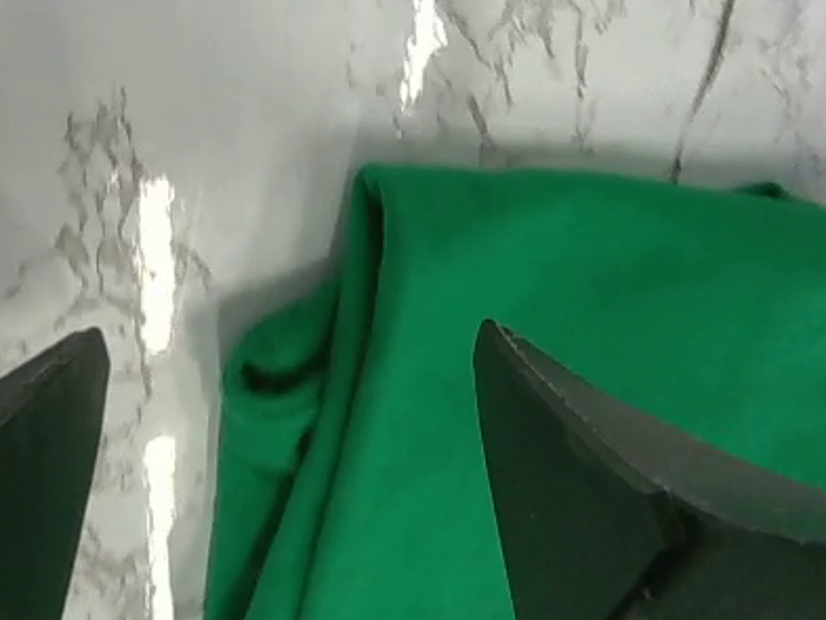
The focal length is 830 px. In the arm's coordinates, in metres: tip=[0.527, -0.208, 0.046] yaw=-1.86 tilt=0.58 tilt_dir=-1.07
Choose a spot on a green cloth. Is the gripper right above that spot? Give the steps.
Green cloth: at (734, 314)
Where the gripper would land: (229, 266)
Offset right in the picture ≈ 0.128 m
Offset up in the picture ≈ -0.031 m
Picture right, in the arm's axes = (cos(yaw), sin(yaw)) = (cos(-1.86), sin(-1.86)) = (-0.285, -0.958)
Picture up, in the arm's axes = (-sin(yaw), cos(yaw)) = (0.958, -0.285)
Move = offset right × picture right + offset up × picture up = 0.128 × (-0.285, -0.958) + (-0.031) × (0.958, -0.285) = (-0.066, -0.114) m
New position = tip + move = (0.527, -0.208) + (-0.066, -0.114) = (0.461, -0.322) m
Length of the move = √((-0.066)² + (-0.114)²) = 0.132 m
Lined up (within 0.02 m)? 0.132 ≥ 0.02, so no
